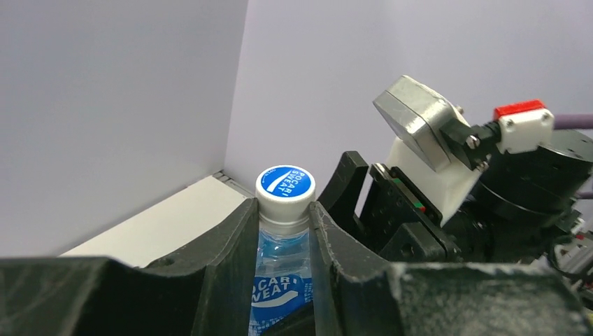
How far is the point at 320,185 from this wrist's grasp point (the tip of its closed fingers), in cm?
83.7

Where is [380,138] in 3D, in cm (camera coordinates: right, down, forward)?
(23.3, -9.1, 82.6)

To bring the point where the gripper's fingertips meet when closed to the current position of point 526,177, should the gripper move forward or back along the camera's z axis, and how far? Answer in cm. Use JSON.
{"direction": "forward", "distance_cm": 2.6}

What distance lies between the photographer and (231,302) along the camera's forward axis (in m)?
0.09

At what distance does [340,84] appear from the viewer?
829 millimetres

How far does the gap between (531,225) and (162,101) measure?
78.5cm

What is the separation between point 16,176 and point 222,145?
24.03 inches

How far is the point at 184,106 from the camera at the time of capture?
0.84 meters

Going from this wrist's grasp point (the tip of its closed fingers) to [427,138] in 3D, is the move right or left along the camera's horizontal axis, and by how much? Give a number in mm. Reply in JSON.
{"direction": "right", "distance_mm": 67}

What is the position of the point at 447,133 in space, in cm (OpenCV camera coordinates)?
(6.9, -1.7, 13.6)

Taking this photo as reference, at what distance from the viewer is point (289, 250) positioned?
0.497 ft

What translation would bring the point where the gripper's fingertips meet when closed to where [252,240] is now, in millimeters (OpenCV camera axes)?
(-12, 11, -27)

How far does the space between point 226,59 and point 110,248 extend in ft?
2.00

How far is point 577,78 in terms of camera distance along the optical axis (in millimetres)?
603

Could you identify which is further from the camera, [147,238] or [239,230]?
[147,238]

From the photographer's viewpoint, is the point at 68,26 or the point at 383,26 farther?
the point at 383,26

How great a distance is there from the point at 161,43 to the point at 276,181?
68.9 centimetres

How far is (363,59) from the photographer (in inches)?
30.65

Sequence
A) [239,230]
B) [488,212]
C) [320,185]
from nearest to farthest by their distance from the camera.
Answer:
1. [239,230]
2. [488,212]
3. [320,185]

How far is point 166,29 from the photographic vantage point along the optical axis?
2.246 feet

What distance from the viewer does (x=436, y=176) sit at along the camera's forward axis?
162 millimetres

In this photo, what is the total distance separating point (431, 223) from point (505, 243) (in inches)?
3.29

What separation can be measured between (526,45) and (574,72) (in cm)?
10.5

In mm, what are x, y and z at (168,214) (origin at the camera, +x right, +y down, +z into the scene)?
(-375, 127, 898)

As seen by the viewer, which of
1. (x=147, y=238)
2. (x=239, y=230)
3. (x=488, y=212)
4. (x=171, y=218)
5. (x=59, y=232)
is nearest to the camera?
(x=239, y=230)

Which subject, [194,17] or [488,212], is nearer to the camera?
[488,212]

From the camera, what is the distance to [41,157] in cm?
57.6
